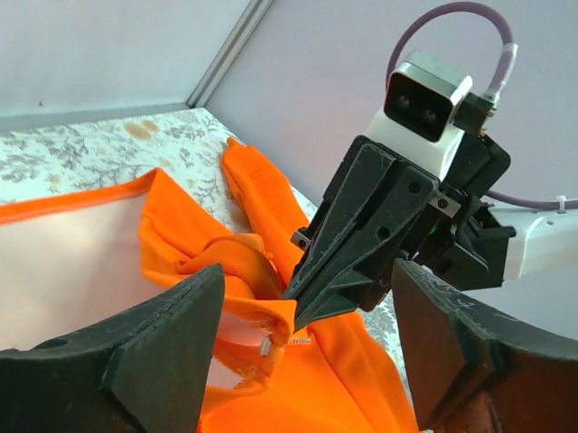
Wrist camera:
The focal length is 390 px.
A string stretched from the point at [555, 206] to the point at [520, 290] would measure 51.5 centimeters.
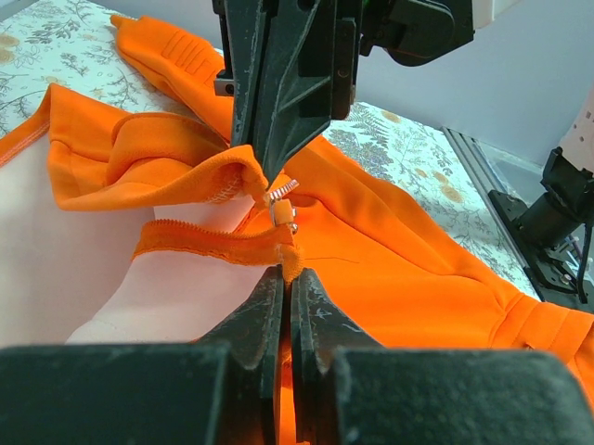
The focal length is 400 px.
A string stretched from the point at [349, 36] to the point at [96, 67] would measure 42.0 centimeters.
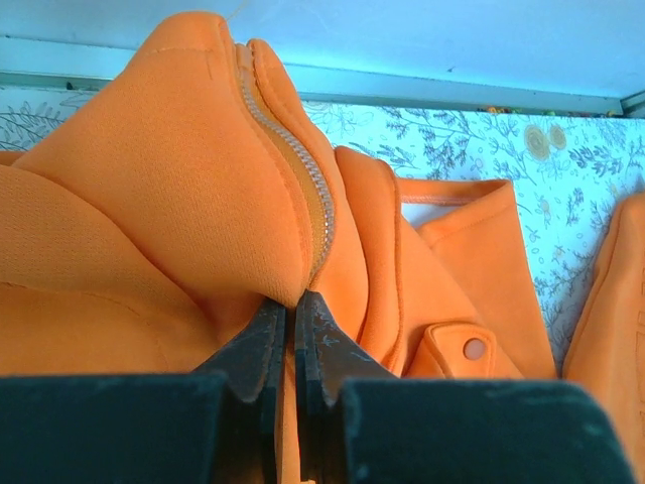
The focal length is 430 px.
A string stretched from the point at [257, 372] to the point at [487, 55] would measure 38.5 centimeters.
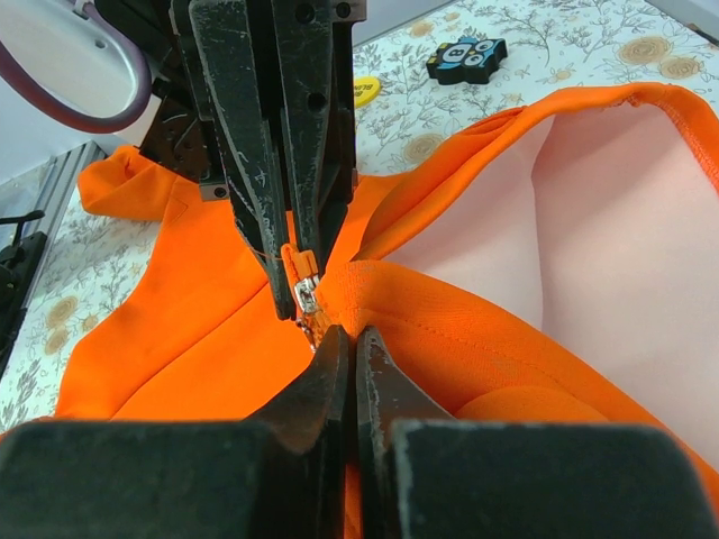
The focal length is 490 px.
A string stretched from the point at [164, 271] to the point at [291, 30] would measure 32.7 centimeters.
